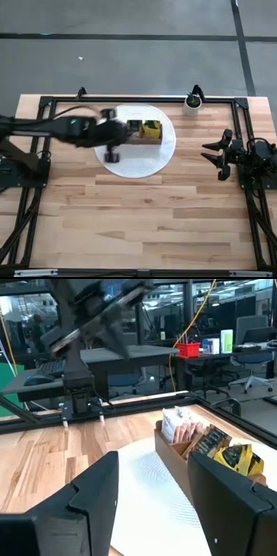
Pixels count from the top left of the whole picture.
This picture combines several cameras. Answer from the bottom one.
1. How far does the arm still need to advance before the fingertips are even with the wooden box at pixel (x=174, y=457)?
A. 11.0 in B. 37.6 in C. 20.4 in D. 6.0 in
A
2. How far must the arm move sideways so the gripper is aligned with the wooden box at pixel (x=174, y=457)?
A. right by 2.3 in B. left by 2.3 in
A
